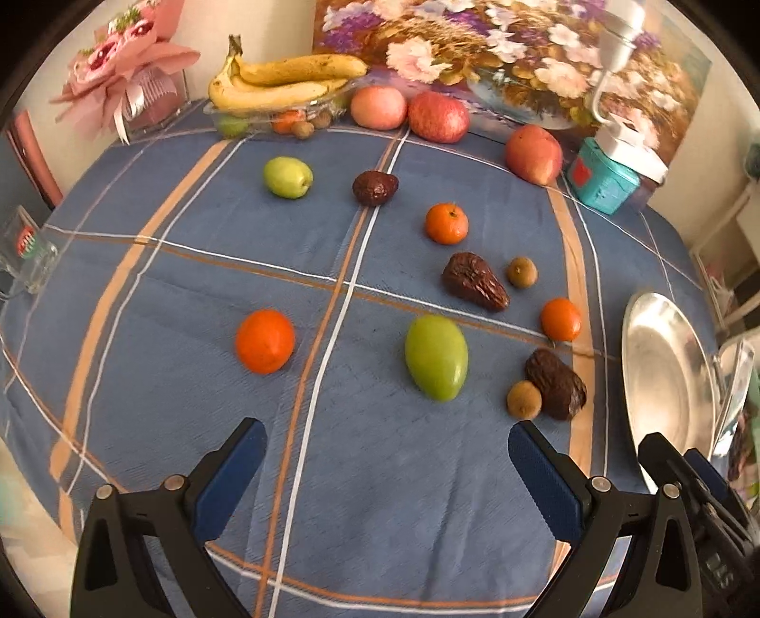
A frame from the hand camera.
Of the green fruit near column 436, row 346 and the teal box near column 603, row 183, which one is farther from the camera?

The teal box.

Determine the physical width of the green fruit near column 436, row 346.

3.8 cm.

